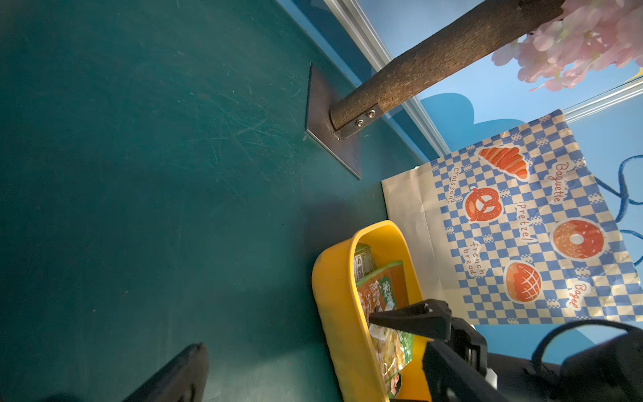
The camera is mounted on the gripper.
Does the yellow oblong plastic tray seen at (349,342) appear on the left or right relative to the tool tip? Right
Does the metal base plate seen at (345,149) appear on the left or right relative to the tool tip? Right
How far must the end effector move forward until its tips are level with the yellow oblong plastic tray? 6.8 cm
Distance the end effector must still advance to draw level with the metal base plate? 30.8 cm
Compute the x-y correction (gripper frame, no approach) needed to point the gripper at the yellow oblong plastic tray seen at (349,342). Right by 2.8 cm / down by 9.6 cm
